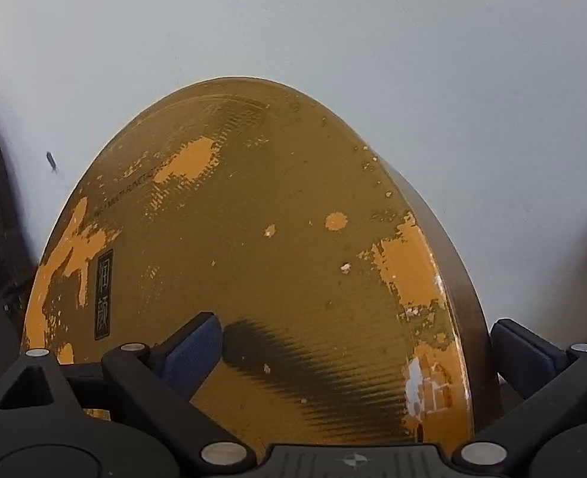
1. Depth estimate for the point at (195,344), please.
122 millimetres
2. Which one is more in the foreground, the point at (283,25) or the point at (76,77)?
The point at (283,25)
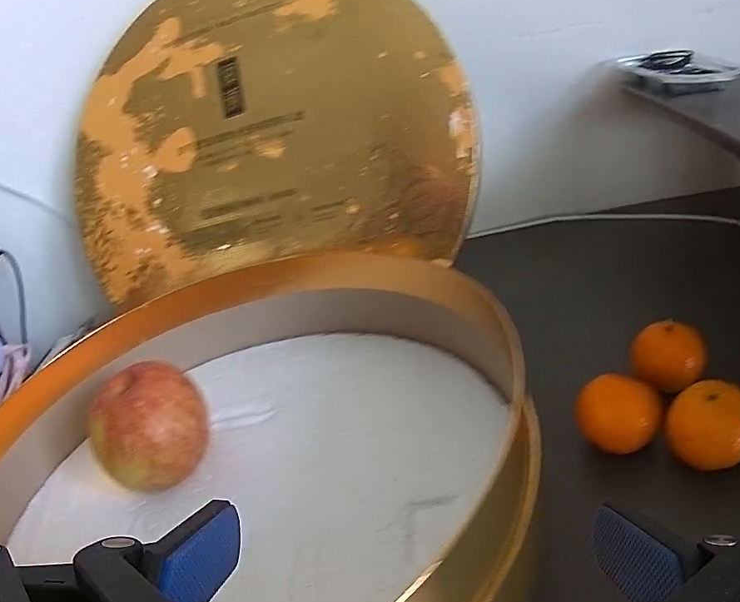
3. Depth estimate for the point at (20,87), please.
547 millimetres
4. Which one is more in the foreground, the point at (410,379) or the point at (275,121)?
The point at (410,379)
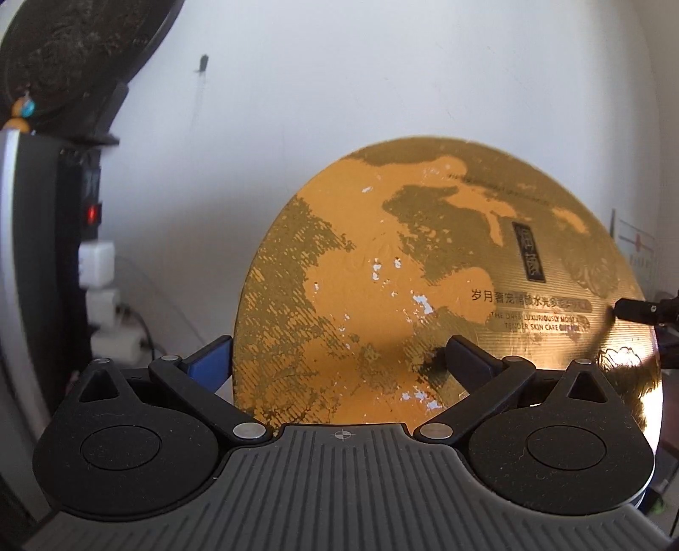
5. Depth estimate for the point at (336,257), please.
146 millimetres
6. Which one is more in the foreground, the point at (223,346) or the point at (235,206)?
The point at (223,346)
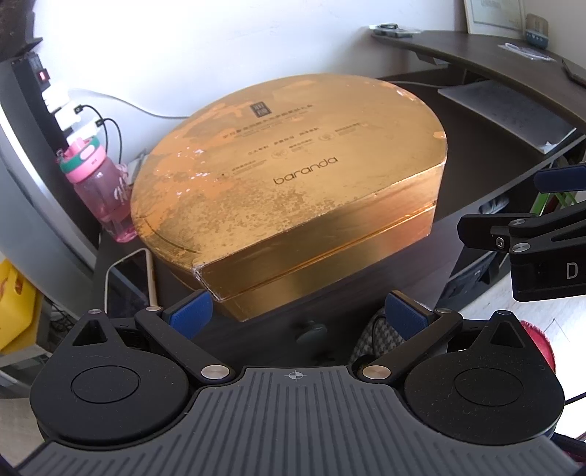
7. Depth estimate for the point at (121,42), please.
363 millimetres
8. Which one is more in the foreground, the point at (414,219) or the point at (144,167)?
The point at (414,219)
